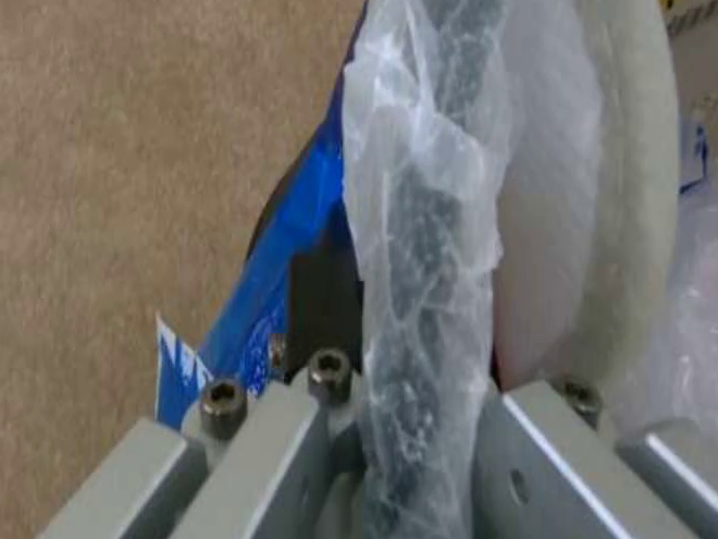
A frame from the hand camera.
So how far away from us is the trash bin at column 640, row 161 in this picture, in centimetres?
12.2 centimetres
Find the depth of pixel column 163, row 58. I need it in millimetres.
490 millimetres
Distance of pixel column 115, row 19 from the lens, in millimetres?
491 millimetres
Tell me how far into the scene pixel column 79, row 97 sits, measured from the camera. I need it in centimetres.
45.9 centimetres
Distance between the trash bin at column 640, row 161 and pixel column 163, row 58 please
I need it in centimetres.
46.5 centimetres
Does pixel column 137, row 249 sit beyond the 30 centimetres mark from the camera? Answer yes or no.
yes
